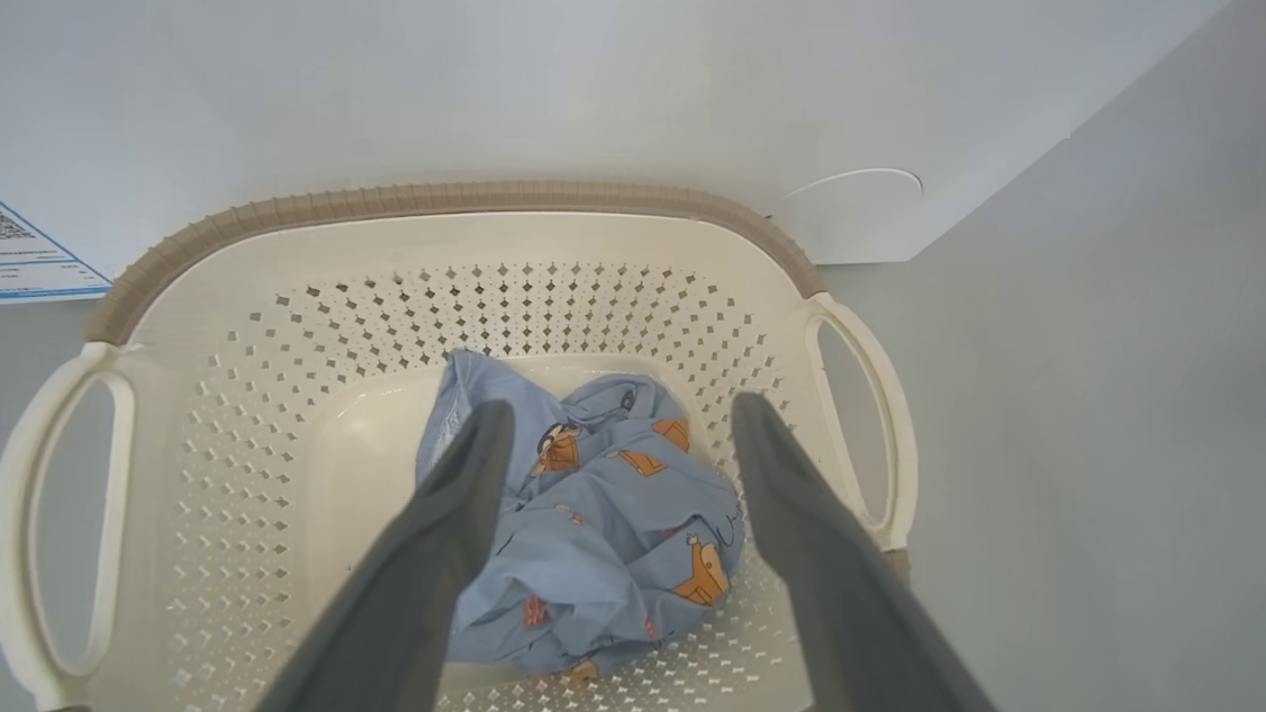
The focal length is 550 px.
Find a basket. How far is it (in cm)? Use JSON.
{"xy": [276, 329], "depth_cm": 24.5}
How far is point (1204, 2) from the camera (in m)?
0.201
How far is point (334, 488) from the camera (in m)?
0.295
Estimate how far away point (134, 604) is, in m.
0.171
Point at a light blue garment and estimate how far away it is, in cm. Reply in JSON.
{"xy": [600, 582], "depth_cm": 21.6}
